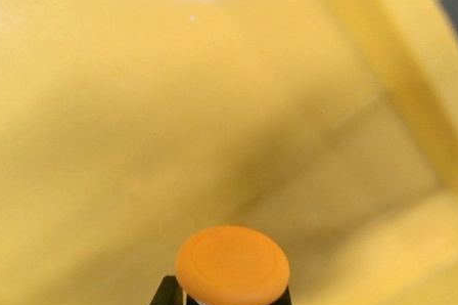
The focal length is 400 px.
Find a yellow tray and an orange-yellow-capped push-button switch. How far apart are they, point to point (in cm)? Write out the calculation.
Yellow tray: at (133, 85), depth ~ 15.8 cm
Orange-yellow-capped push-button switch: at (231, 267), depth ~ 13.4 cm
Difference in the image plane ~ 7.8 cm
Depth difference = 15.8 - 13.4 = 2.4 cm
Distance = sqrt(difference in the image plane**2 + depth difference**2) = sqrt(7.8**2 + 2.4**2) = 8.2 cm
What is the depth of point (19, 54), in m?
0.150
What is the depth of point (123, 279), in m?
0.198
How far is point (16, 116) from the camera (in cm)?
16.0
